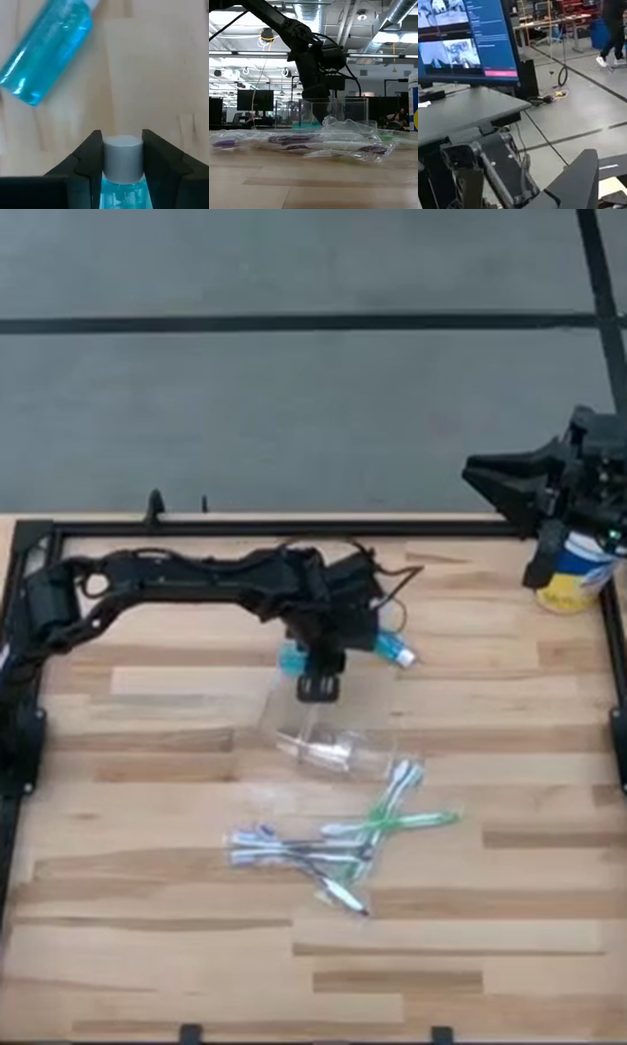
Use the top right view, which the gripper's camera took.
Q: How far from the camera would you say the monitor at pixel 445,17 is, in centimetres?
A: 122.1 centimetres
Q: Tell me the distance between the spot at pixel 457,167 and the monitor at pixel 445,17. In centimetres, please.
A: 84.1 centimetres
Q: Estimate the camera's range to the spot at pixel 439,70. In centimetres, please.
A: 138.2 centimetres
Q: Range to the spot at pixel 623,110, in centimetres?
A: 366.7 centimetres
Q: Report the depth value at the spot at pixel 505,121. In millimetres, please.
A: 1273 millimetres
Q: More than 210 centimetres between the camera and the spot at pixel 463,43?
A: no
